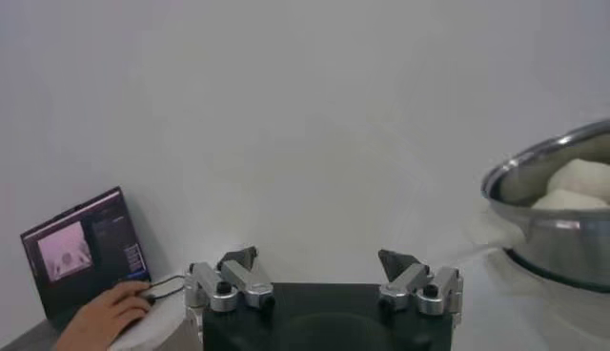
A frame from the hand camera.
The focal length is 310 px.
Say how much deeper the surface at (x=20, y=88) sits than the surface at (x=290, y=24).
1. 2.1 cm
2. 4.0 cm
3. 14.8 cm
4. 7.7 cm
3

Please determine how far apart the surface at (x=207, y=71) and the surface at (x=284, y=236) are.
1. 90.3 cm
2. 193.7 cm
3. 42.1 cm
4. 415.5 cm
3

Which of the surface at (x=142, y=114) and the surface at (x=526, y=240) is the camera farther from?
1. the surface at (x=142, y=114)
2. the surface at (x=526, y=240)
1

